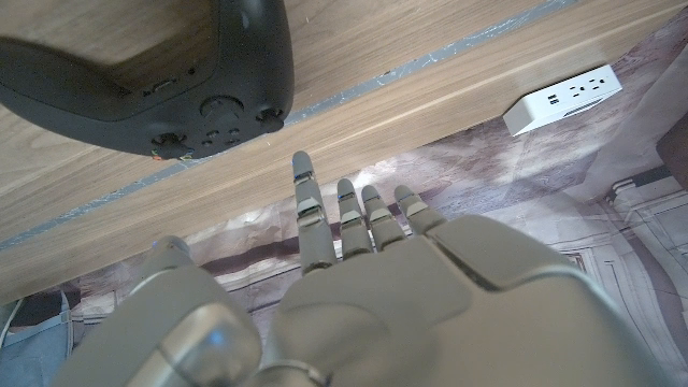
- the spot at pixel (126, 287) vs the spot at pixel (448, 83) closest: The spot at pixel (448, 83).
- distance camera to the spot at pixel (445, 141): 49.8cm.
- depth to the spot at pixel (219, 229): 55.8cm.
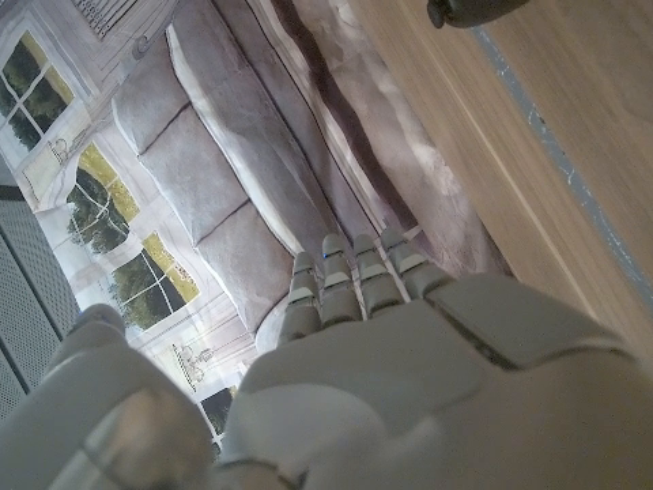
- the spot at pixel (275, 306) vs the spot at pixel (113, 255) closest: The spot at pixel (275, 306).
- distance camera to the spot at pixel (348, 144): 55.5cm.
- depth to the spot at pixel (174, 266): 60.8cm.
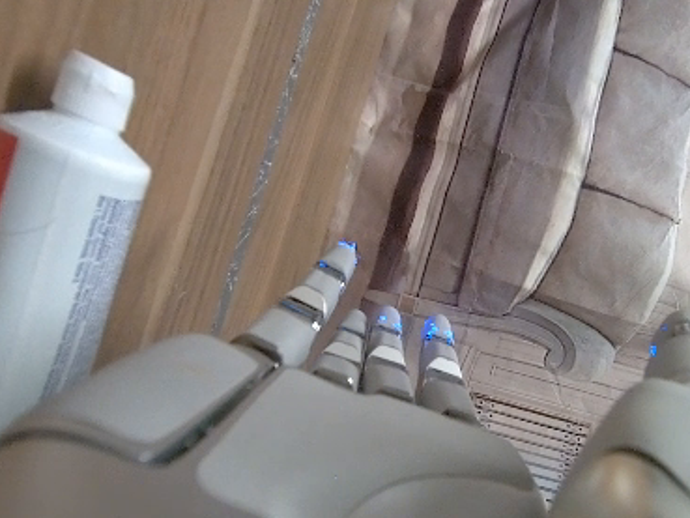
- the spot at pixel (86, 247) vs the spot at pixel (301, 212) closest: The spot at pixel (86, 247).
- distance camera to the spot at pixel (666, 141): 51.9cm.
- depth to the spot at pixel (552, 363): 55.8cm.
